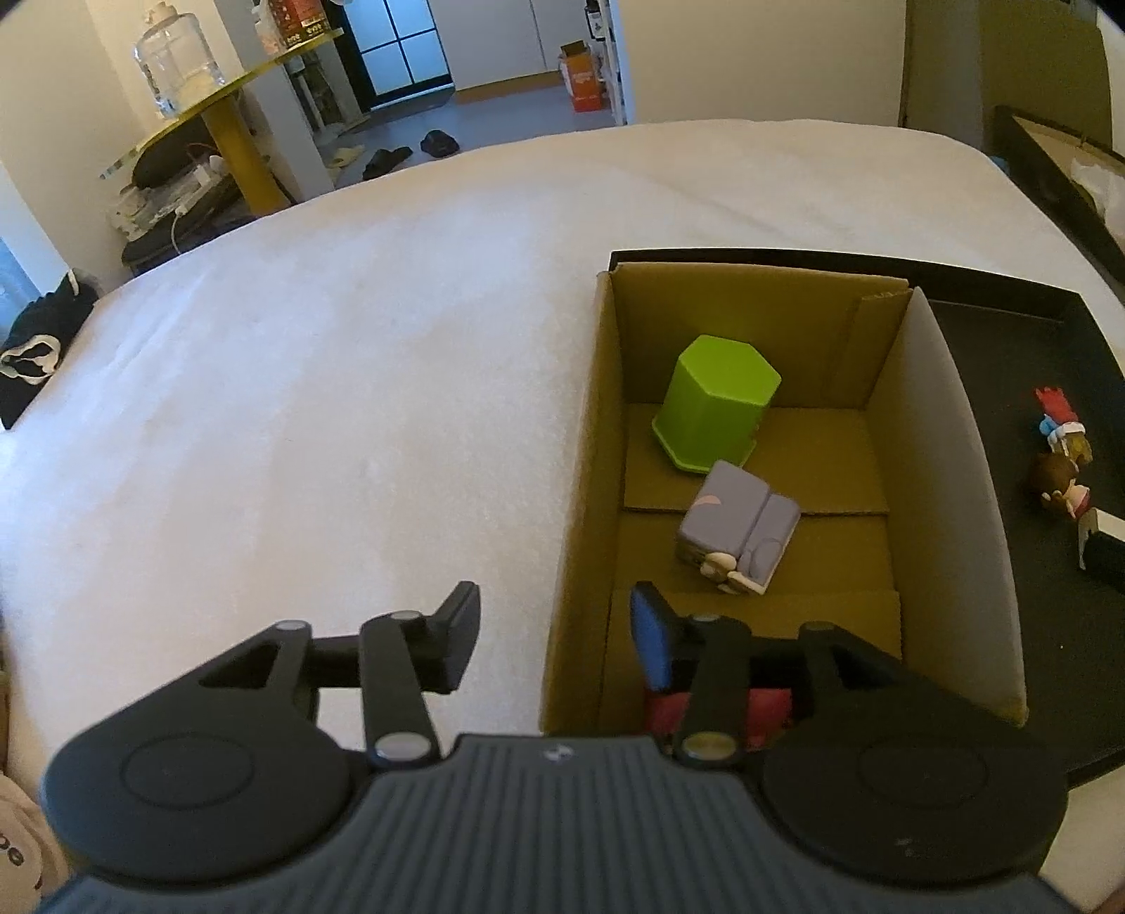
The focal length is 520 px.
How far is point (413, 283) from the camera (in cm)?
43.2
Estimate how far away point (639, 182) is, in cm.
47.1
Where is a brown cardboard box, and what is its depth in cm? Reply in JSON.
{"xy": [869, 433], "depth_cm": 25.0}
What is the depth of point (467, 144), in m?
1.764
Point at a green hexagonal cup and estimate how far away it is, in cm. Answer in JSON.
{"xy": [721, 391], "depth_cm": 21.6}
